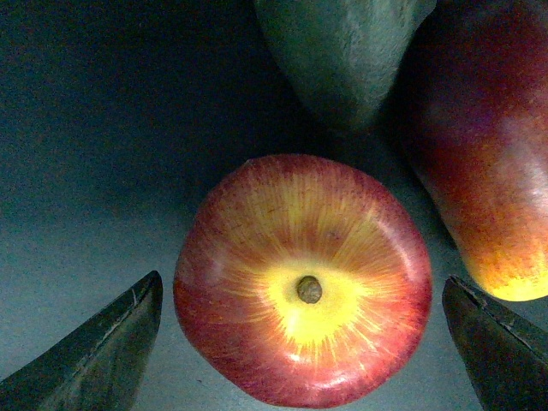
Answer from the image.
<question>Reading the image from its top edge downward, does the apple come before the darker red fruit @ column 479, row 154?</question>
<answer>no</answer>
<question>A curtain drawn sideways across the camera's view hides the darker red fruit @ column 479, row 154 sooner than the green fruit @ column 342, row 51. Was it drawn from the left or right?</question>
<answer>right</answer>
<question>Sweeping a sheet leftward across the whole view, which ends up covered first: the apple or the darker red fruit @ column 479, row 154?</question>
<answer>the darker red fruit</answer>
<question>Rotating the picture 90 degrees counterclockwise, which would sit farther right, the green fruit @ column 342, row 51 or the apple?</question>
<answer>the apple</answer>
